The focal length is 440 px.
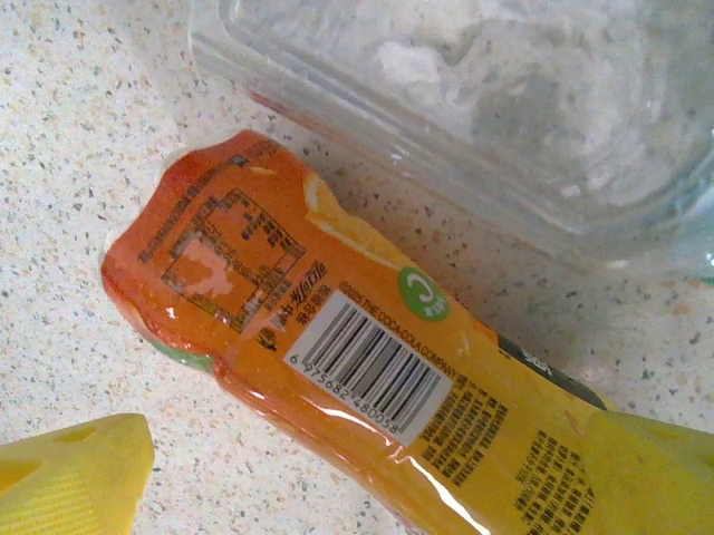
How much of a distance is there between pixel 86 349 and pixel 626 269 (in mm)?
220

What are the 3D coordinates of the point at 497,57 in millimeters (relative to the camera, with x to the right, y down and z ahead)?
(38, -59, 119)

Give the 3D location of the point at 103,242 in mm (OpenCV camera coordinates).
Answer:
(-105, -12, 178)

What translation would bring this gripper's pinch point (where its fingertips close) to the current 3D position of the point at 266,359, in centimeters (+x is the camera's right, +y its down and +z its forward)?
(-2.1, -1.6, 0.0)

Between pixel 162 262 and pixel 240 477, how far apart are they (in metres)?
0.142

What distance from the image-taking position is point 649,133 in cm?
11.4

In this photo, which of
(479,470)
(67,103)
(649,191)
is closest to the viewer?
(479,470)

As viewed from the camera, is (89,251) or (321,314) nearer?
(321,314)

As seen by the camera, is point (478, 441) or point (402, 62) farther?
point (402, 62)

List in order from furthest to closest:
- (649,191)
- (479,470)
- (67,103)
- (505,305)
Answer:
(67,103)
(505,305)
(649,191)
(479,470)

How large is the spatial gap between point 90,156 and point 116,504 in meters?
0.135

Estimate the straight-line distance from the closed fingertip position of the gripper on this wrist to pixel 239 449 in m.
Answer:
0.122

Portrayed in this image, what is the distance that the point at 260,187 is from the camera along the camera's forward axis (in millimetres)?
95

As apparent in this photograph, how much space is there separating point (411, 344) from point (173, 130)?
118mm

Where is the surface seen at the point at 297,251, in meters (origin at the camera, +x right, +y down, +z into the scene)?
(-0.013, -0.004, 0.093)

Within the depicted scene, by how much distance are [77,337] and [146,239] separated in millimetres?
140

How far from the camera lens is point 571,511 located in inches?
3.40

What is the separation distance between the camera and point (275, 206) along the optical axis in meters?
0.094

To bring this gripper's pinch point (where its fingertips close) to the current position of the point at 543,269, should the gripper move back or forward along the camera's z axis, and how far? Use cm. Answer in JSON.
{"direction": "forward", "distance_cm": 4.0}

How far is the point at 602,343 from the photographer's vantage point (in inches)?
5.30

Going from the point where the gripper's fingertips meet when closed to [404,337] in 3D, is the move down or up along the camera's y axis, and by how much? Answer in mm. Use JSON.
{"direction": "up", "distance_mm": 21}

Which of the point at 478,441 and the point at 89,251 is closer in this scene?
the point at 478,441

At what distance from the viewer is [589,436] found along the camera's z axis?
0.090 metres

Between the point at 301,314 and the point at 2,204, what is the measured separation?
6.88 inches

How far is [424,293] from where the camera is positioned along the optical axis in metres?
0.097

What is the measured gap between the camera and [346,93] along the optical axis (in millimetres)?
133

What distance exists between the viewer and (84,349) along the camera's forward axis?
0.201 m
